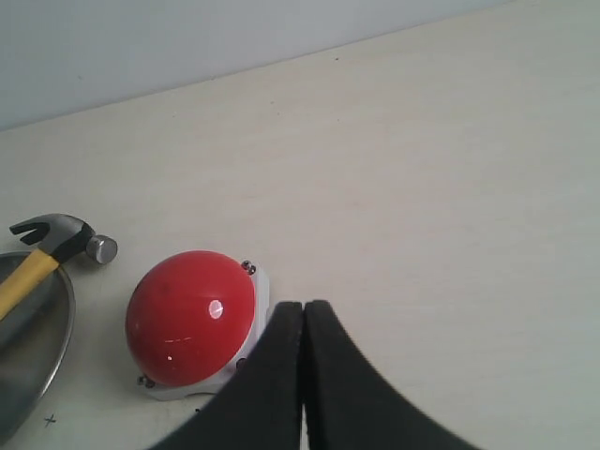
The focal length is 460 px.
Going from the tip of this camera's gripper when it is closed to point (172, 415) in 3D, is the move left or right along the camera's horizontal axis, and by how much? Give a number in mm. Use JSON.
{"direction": "left", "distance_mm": 88}

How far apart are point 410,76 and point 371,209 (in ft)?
0.57

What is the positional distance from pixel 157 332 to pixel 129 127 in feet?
1.14

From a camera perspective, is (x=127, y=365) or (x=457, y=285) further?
(x=127, y=365)

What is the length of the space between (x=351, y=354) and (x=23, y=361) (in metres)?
0.39

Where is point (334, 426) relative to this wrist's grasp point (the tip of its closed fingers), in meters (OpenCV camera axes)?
(0.003, -0.003, -0.054)

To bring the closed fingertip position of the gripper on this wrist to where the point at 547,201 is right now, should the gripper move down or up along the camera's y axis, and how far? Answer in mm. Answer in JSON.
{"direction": "up", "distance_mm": 39}

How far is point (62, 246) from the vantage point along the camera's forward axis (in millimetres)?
411

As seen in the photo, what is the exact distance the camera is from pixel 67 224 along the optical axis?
1.394ft

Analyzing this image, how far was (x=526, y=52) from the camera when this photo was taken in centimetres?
45.0

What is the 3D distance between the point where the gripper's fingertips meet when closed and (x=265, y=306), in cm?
23.4

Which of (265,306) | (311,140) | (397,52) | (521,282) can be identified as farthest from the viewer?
(397,52)

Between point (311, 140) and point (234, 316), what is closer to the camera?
point (234, 316)

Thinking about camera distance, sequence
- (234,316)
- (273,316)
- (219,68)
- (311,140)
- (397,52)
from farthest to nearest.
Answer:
(219,68) > (397,52) > (311,140) > (234,316) > (273,316)

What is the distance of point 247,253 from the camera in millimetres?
391

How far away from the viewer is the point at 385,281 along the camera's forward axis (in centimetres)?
33.9

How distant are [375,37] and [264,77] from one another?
135mm

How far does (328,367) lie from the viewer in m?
0.08

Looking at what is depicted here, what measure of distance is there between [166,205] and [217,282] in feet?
0.61

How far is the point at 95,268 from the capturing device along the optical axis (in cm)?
43.1

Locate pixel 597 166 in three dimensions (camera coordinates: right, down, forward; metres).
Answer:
(0.225, -0.031, 0.351)

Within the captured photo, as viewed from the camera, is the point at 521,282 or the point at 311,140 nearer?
the point at 521,282

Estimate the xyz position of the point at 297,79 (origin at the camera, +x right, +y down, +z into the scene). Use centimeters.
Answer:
(-0.1, -14.6, 52.7)

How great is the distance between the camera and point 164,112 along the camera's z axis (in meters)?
0.56

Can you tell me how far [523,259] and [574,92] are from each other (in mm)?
178

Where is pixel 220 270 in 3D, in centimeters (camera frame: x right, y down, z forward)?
(-5.1, 4.1, 30.4)

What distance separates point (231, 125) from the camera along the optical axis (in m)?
0.51
